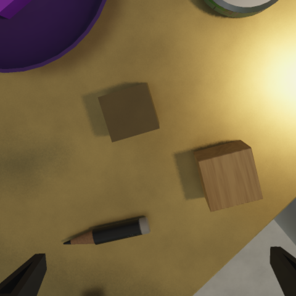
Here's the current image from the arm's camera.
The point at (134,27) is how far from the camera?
around 383 mm
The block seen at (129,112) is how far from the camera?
around 347 mm
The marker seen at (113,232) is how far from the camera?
around 399 mm
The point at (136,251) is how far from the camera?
around 418 mm
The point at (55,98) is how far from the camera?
around 395 mm
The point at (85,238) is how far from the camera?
around 403 mm
